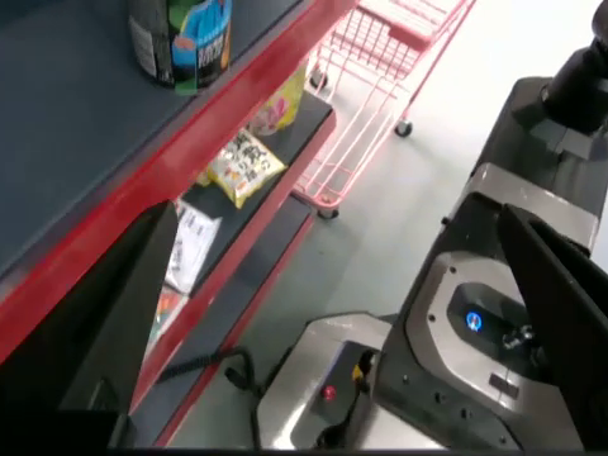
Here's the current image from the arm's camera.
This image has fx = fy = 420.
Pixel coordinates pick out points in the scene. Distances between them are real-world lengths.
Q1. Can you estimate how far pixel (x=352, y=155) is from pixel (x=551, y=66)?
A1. ~1208 mm

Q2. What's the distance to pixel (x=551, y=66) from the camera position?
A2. ~1974 mm

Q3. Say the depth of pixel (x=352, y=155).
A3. ~1536 mm

